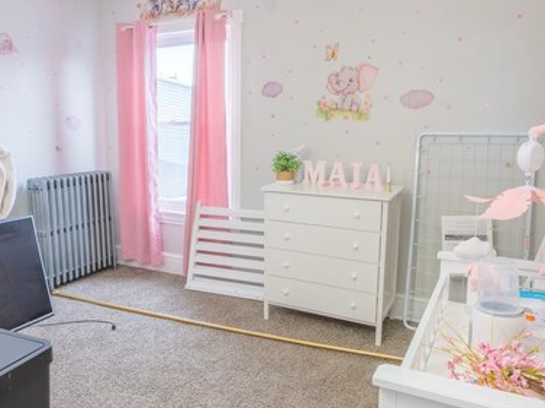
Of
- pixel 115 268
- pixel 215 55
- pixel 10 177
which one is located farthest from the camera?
pixel 115 268

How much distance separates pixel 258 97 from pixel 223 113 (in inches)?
10.9

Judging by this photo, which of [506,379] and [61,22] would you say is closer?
[506,379]

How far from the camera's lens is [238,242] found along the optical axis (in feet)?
10.9

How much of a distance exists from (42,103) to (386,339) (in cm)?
289

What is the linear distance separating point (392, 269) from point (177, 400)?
149 centimetres

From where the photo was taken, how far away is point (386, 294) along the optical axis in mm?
2774

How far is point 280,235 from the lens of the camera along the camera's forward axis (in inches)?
111

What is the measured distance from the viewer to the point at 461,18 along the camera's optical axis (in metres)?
2.65

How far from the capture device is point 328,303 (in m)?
2.77

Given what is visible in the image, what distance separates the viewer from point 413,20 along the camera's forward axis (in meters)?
2.75

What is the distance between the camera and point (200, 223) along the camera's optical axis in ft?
11.2

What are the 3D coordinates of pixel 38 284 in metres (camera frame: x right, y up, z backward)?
(-1.46, -0.50, -2.78)

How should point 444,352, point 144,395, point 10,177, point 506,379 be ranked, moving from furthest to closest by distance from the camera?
1. point 10,177
2. point 144,395
3. point 444,352
4. point 506,379

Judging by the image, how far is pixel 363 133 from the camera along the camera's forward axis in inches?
117

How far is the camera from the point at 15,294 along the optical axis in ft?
8.61

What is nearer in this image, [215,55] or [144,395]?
[144,395]

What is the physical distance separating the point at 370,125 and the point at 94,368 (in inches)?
83.0

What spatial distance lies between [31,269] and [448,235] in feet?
8.22

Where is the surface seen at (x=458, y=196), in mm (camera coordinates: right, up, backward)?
(1084, 50, -2812)

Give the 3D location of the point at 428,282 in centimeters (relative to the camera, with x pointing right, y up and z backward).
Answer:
(94, -48, -293)

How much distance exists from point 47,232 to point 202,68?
1.63m
